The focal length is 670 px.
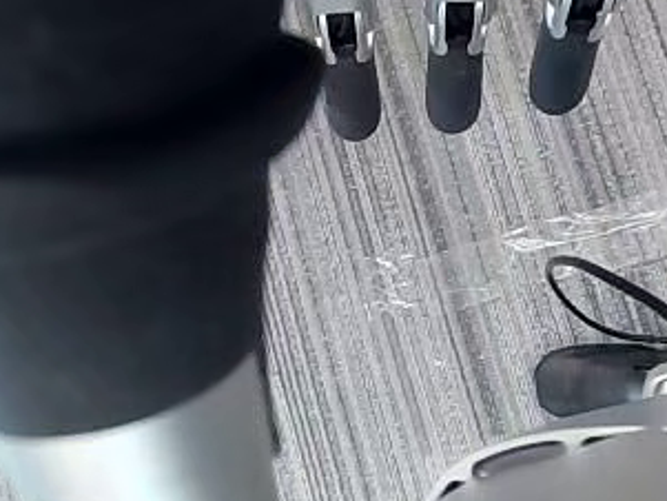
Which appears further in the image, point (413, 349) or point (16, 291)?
point (413, 349)

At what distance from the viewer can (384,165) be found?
0.66 m

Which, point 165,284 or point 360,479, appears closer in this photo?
point 165,284

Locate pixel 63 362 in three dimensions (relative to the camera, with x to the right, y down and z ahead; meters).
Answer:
(-0.019, 0.008, 0.049)

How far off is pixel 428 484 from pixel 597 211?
0.960 feet

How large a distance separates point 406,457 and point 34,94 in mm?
626

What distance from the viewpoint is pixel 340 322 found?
661 mm

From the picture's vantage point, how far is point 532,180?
0.61 metres

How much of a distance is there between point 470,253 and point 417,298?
0.07 metres

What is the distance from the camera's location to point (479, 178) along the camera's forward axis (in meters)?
0.62

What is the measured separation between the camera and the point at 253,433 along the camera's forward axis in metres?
0.06

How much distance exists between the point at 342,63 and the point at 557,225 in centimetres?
48.0

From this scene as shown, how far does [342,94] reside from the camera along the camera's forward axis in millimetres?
165

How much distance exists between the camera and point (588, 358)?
22.17 inches

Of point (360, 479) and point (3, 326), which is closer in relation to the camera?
point (3, 326)

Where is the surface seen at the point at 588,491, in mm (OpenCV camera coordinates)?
(40, 38, 102)

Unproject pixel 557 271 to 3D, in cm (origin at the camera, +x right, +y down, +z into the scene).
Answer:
(20.0, 1.9, 59.1)

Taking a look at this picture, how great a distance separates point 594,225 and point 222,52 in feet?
1.93

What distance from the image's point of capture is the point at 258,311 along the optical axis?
5.7cm

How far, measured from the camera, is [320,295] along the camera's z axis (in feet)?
2.20
